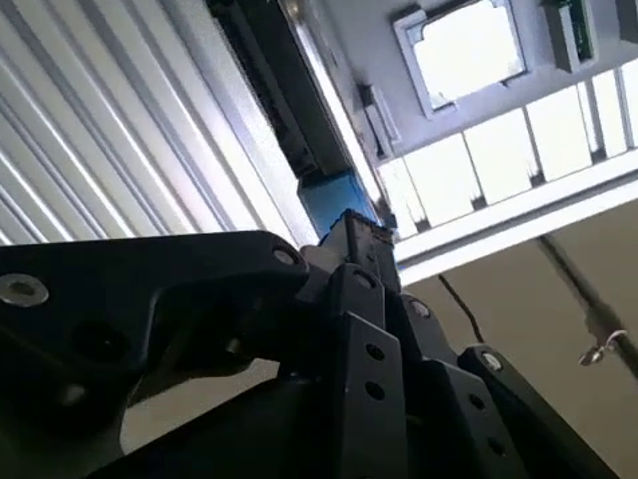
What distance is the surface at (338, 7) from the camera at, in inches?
11.1
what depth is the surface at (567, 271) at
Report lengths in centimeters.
57.8
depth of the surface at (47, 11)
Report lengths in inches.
11.6
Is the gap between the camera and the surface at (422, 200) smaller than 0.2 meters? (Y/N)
N
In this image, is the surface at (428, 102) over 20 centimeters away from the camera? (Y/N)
Y
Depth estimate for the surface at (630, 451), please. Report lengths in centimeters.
139.3
